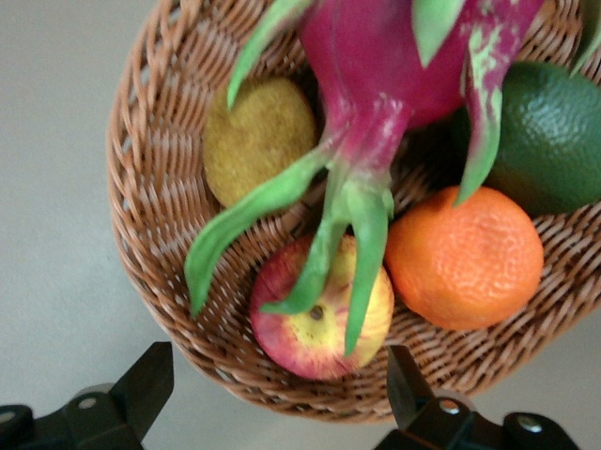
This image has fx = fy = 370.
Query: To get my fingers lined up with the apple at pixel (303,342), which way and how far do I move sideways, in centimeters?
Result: right by 1.0 centimeters
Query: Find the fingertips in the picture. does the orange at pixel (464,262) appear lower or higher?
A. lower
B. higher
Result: B. higher
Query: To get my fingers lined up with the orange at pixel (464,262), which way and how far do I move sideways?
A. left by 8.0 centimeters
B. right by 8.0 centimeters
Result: B. right by 8.0 centimeters
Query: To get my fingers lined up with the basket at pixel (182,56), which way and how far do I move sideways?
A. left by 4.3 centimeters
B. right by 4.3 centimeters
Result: A. left by 4.3 centimeters
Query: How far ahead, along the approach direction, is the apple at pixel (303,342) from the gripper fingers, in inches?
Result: 0.3 inches
